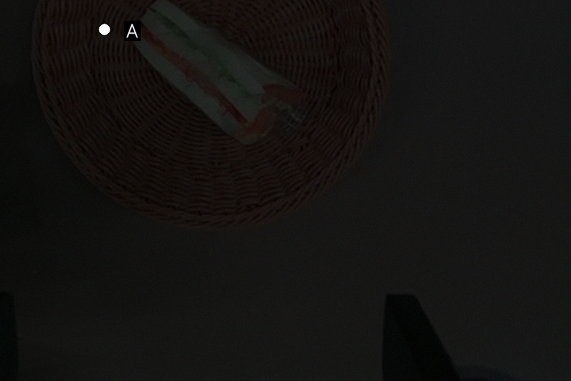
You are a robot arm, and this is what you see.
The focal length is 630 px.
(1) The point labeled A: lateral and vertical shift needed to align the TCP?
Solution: Go 0.114 m left and 0.052 m up.
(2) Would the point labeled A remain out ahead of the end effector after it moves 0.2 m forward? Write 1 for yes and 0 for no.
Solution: 1
